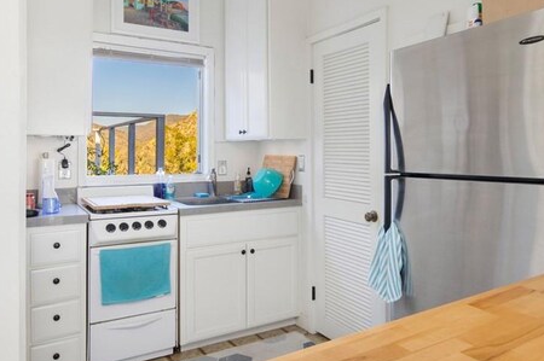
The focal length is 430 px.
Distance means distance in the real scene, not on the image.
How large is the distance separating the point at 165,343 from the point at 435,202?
196 cm

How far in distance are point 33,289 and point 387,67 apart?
2270 mm

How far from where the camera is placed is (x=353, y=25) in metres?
2.58

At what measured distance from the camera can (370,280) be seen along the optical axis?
1.77 metres

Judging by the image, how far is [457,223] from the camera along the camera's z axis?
1463 mm

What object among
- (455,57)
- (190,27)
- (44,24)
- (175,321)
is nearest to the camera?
(455,57)

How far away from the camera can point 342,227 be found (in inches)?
110

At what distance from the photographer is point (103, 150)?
3.18 metres

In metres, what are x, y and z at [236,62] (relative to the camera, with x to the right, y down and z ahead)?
(-0.28, -0.94, 3.31)

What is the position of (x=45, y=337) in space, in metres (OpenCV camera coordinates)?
(-1.22, 0.84, 2.38)

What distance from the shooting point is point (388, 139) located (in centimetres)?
180

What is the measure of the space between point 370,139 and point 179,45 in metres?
1.77

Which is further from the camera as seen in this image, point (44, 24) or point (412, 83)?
point (44, 24)

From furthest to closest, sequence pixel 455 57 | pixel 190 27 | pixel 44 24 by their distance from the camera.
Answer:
1. pixel 190 27
2. pixel 44 24
3. pixel 455 57

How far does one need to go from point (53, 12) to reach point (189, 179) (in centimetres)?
154

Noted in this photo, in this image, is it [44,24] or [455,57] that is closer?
[455,57]

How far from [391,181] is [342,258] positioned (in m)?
1.18

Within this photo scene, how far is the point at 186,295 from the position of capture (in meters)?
2.79

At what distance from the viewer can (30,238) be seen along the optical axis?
7.59 feet

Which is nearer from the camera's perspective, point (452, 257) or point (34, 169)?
point (452, 257)

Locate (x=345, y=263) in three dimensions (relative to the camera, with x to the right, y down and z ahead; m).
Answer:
(0.47, 0.53, 2.78)

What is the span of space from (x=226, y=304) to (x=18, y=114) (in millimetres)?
1993

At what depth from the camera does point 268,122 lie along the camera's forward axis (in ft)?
9.61
